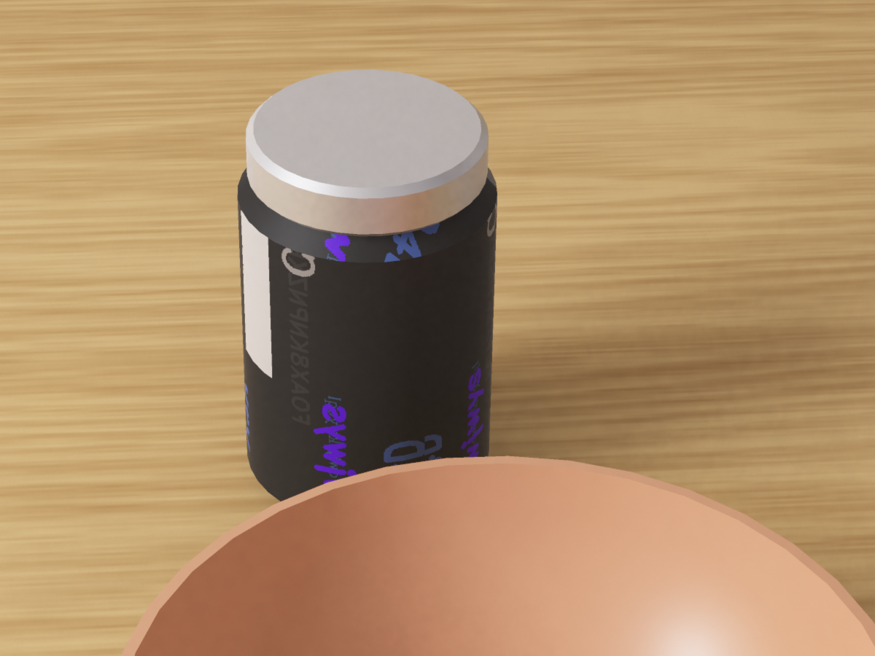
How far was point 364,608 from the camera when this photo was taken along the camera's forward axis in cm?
65.2

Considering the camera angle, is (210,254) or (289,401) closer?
(289,401)

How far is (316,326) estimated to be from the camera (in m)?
0.68

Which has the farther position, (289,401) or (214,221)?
(214,221)

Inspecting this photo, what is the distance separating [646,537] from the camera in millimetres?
651

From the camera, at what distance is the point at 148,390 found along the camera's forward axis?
2.532 ft

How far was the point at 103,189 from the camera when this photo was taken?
863 millimetres

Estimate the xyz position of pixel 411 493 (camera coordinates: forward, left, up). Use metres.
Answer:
(0.653, 0.007, -0.043)

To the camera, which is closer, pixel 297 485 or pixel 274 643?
pixel 274 643

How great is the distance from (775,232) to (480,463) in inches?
8.98

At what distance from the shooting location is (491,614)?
0.66 meters

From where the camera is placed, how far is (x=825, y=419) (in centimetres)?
76.4

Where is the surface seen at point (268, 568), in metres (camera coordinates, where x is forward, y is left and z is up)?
(0.637, 0.042, -0.060)

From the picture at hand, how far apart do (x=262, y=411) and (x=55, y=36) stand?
0.29 meters

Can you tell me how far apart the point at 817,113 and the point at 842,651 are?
339 millimetres

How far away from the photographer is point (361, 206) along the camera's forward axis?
2.145 ft

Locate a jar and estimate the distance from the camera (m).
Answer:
(365,278), 0.664 m

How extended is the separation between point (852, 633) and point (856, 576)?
0.325 feet
